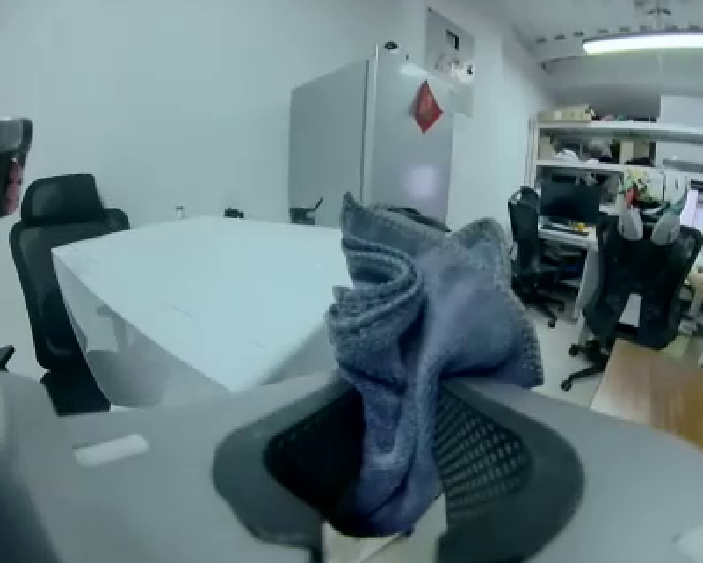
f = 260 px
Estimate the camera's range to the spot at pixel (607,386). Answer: Around 39.3 centimetres.
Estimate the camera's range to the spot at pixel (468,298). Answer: Around 9.1 centimetres.
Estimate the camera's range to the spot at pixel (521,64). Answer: Around 181.9 centimetres.
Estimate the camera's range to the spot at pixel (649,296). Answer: Around 77.9 centimetres.
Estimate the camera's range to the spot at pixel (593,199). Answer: Around 170.6 centimetres.
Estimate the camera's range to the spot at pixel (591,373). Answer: Around 115.2 centimetres.
